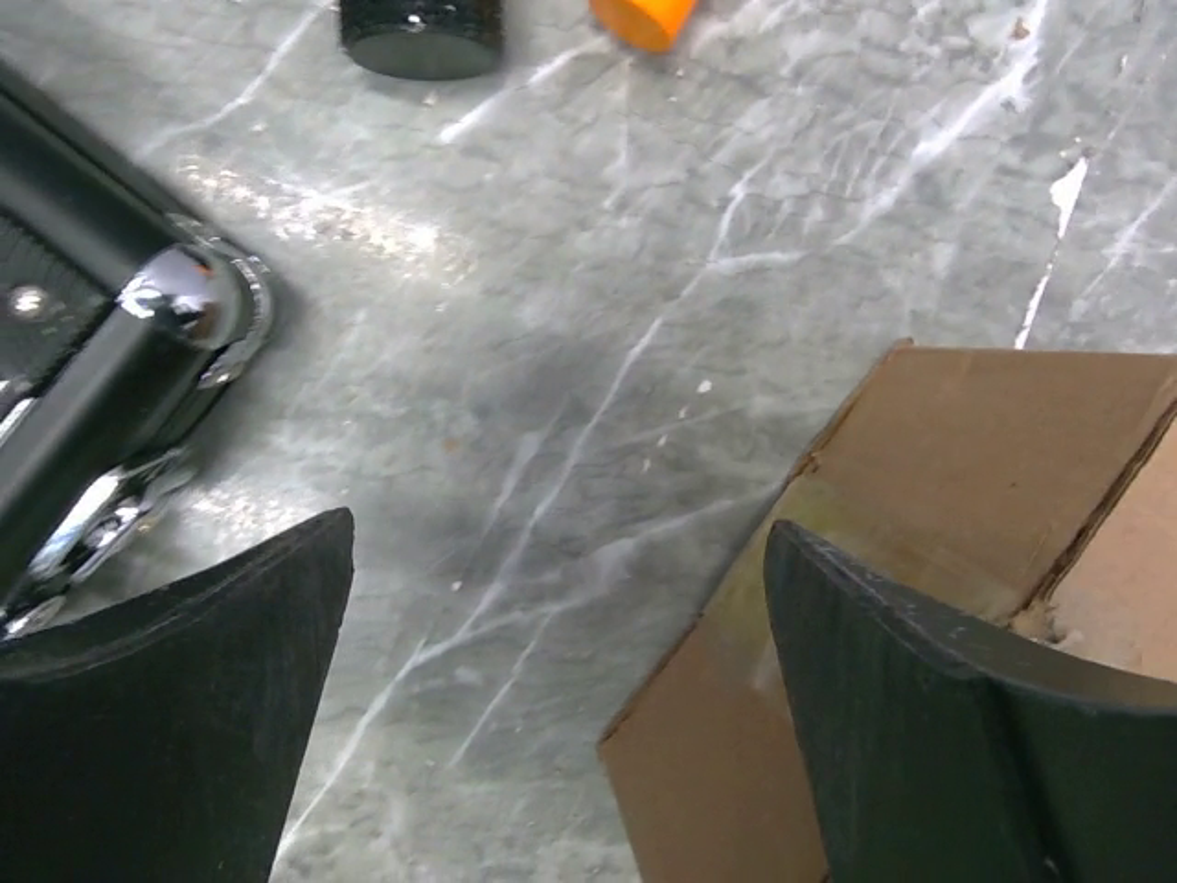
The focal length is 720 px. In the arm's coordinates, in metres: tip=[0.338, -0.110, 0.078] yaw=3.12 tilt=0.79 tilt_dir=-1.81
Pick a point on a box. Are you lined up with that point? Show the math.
Box: at (999, 479)
Going straight down, the gripper lands at: (520, 481)
Gap right in the image ≈ 0.092 m
Gap up in the image ≈ 0.012 m
Image right, in the arm's axes = (cos(yaw), sin(yaw)) = (cos(3.12), sin(3.12)) = (-1.000, 0.022)
Image up, in the arm's axes = (-sin(yaw), cos(yaw)) = (-0.022, -1.000)
Move = gap right * image right + gap up * image up = 0.092 * (-1.000, 0.022) + 0.012 * (-0.022, -1.000) = (-0.092, -0.010) m
Target = tip + move = (0.338, -0.110) + (-0.092, -0.010) = (0.246, -0.120) m
Distance to move = sqrt((-0.092)^2 + (-0.010)^2) = 0.093 m
Lined up (within 0.02 m)? 0.093 >= 0.02, so no
